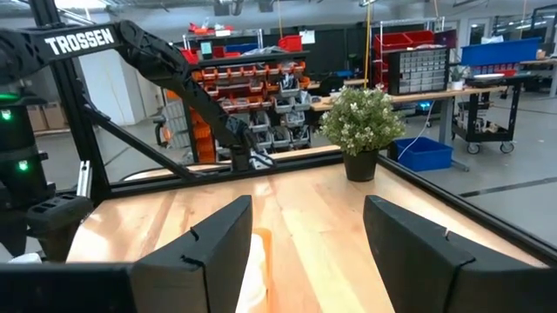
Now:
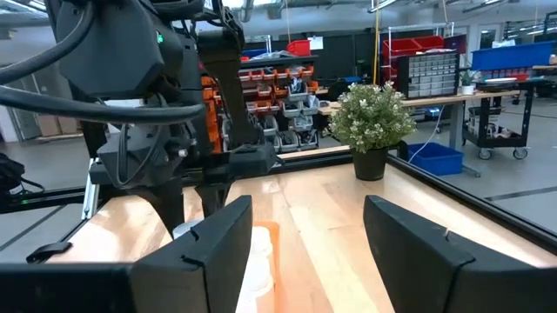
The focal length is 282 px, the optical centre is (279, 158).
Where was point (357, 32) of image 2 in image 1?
[349, 26]
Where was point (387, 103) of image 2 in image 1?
[377, 107]
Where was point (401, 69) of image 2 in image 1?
[392, 65]
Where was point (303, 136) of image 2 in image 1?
[295, 132]
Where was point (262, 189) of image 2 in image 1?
[254, 191]
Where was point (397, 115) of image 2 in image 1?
[387, 118]
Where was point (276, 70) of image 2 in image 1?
[267, 66]
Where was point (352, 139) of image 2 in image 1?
[343, 142]
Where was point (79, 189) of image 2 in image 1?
[70, 193]
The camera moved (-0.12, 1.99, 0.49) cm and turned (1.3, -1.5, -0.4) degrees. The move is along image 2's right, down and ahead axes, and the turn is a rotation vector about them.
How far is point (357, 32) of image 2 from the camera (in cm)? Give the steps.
In image 1: (349, 26)
Lens distortion: small
Without the rotation = (349, 26) rotated by (-1.3, 1.5, 0.4) degrees = (357, 33)
Shift in y = 33 - 32 = 1 px, too small to triangulate
Estimated depth: about 445.5 cm
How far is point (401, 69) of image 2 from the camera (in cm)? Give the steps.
In image 1: (392, 65)
Lens distortion: small
Without the rotation = (392, 65) rotated by (-1.3, 1.5, 0.4) degrees = (400, 72)
Shift in y = 72 - 69 = 3 px, too small to triangulate
Estimated depth: about 250.1 cm
